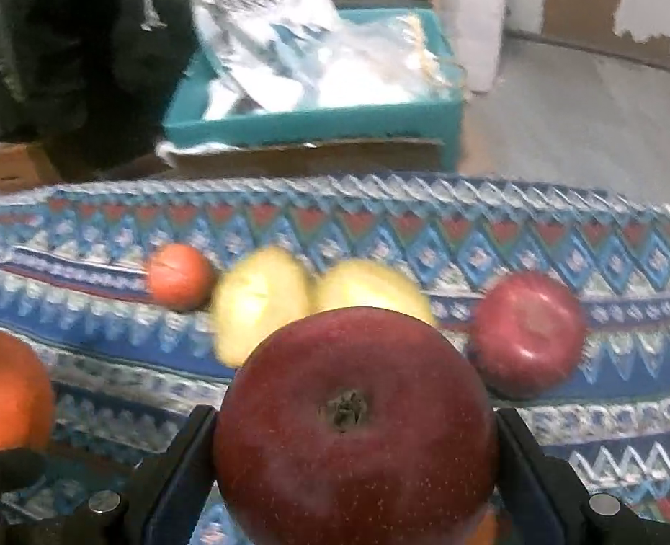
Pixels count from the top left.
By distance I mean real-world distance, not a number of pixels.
Question: Give me the direct distance from point x=3, y=357 to point x=127, y=505.
Answer: 11.5cm

Question: I want to know how far point x=170, y=458 is from point x=655, y=231.
Answer: 34.7cm

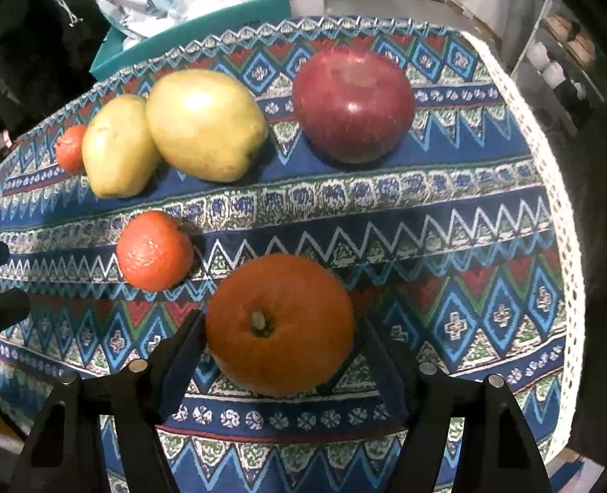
Question: Give me the direct distance from point x=322, y=57 to point x=356, y=83.
Answer: 2.8cm

Question: I want to know how far point x=334, y=358 is from point x=353, y=422.
Answer: 6.1cm

